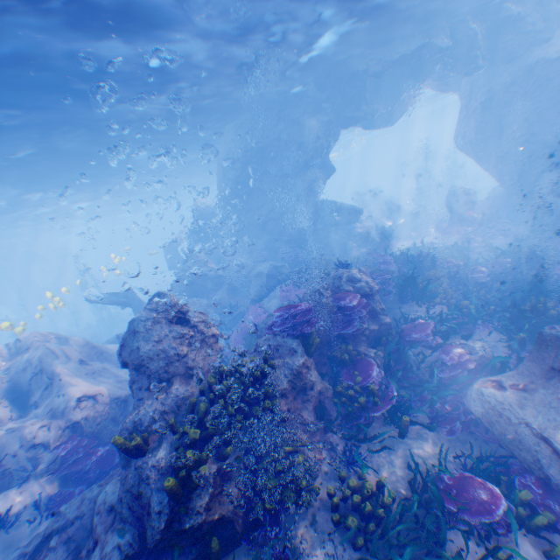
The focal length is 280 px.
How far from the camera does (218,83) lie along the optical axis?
46.8 ft

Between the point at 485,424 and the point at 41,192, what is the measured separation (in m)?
30.7

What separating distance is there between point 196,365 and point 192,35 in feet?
38.2

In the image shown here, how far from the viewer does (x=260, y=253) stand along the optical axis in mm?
21344

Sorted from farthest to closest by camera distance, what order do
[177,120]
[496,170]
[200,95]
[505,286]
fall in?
[496,170] → [177,120] → [200,95] → [505,286]

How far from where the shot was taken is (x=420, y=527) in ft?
16.3

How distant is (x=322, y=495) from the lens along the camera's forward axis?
532 cm

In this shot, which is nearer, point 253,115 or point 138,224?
point 253,115

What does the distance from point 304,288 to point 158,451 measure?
10.4 metres

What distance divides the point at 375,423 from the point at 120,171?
86.3 ft

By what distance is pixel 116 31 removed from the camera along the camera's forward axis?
356 inches

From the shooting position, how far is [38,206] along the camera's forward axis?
1038 inches

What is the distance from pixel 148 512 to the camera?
4305mm

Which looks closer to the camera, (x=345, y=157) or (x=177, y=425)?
(x=177, y=425)

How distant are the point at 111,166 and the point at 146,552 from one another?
24141mm

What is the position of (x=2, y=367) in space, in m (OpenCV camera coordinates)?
(-10.46, 3.31, 10.55)

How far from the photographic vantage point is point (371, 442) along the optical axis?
20.4ft

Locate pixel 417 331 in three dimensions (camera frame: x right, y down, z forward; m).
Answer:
(4.13, 1.54, 8.40)

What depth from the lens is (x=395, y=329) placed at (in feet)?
32.3

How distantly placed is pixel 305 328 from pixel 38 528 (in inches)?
297

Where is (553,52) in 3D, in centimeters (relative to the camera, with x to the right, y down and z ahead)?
(1424, -1183, 1459)

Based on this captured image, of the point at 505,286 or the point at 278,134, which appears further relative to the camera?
the point at 278,134

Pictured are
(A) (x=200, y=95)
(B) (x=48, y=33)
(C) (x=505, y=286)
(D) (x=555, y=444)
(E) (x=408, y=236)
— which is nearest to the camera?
(D) (x=555, y=444)
